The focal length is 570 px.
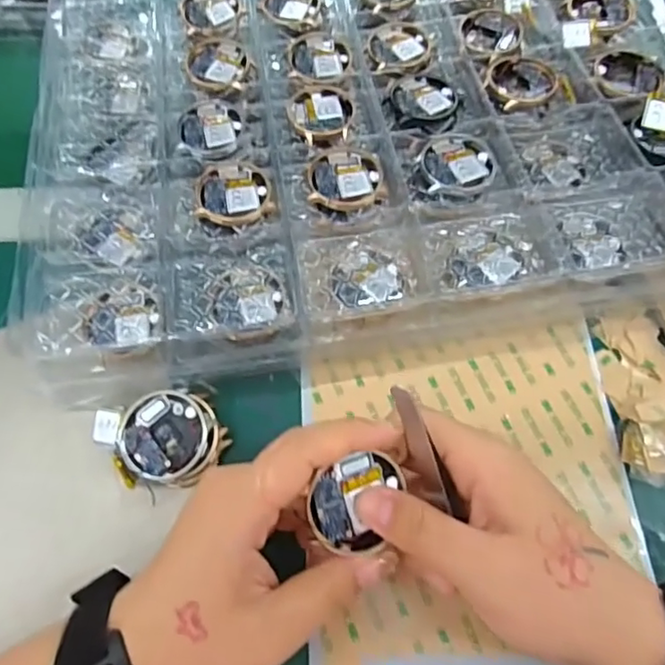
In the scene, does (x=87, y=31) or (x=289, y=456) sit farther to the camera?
(x=87, y=31)

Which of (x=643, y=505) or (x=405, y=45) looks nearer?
(x=643, y=505)

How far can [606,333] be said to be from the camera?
1.152ft

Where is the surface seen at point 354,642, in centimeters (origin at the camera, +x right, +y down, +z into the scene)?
(0.8, 14.2, 29.9)

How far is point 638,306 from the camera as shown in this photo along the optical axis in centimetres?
35.7

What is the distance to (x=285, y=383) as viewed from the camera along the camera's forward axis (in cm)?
33.8

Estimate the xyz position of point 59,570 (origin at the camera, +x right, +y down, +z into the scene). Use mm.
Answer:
(-143, 119, 309)

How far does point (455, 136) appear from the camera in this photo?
1.148 ft

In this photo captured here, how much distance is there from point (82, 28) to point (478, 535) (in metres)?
0.413

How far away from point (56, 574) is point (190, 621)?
0.385 feet

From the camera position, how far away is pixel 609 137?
0.356m

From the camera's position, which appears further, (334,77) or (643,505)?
(334,77)

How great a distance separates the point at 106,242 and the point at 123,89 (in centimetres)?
12.5

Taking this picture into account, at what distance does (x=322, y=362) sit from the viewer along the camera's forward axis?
1.115 ft

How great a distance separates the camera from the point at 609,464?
328 millimetres

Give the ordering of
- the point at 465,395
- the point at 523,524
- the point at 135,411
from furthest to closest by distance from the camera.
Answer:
the point at 465,395, the point at 135,411, the point at 523,524

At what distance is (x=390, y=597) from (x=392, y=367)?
0.115m

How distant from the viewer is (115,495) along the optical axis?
0.322 metres

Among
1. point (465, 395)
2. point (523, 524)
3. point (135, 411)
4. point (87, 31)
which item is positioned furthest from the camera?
point (87, 31)

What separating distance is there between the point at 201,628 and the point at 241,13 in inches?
14.83

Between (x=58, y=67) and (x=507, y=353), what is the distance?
13.82 inches

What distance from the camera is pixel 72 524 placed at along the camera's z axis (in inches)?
12.45

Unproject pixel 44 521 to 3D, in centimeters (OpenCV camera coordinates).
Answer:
(-15.6, 9.8, 31.4)
